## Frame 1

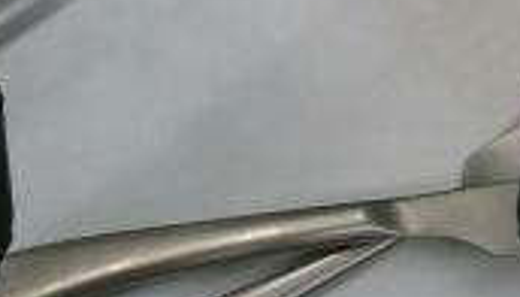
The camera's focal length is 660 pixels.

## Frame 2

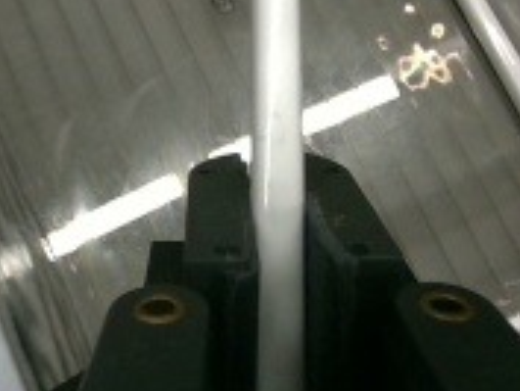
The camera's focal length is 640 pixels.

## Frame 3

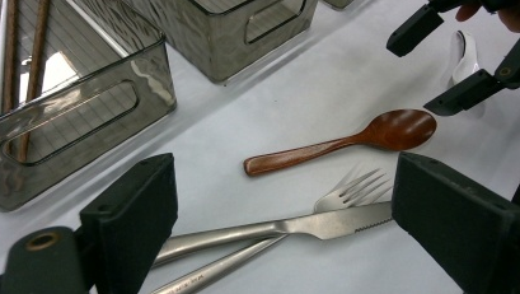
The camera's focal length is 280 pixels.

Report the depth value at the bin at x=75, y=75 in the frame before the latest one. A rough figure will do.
about 18 cm
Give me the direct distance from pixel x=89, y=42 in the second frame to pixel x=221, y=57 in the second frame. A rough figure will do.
about 4 cm
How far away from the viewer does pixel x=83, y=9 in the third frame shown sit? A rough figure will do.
about 29 cm
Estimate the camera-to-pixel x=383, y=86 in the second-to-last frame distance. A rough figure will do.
about 19 cm
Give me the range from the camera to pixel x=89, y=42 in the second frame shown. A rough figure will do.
about 18 cm
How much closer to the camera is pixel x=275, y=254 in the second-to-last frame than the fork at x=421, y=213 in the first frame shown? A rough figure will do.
9 cm
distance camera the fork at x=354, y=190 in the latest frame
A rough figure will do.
about 23 cm
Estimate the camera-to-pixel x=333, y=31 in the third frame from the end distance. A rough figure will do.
about 22 cm
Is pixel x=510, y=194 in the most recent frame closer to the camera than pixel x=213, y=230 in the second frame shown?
no
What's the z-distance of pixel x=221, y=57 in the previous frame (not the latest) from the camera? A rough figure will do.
about 19 cm
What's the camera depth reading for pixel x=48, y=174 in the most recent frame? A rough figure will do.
about 19 cm
